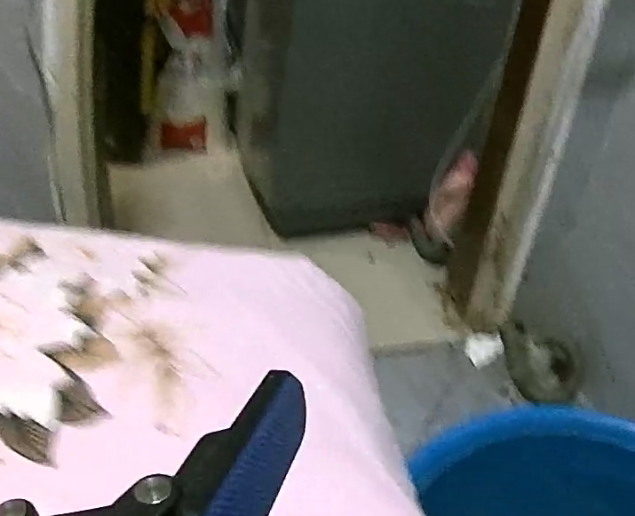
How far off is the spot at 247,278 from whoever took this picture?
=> approx. 12.7 in
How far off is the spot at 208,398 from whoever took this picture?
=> approx. 9.4 in
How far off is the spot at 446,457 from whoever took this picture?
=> approx. 13.6 in
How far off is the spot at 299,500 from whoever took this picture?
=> approx. 8.1 in
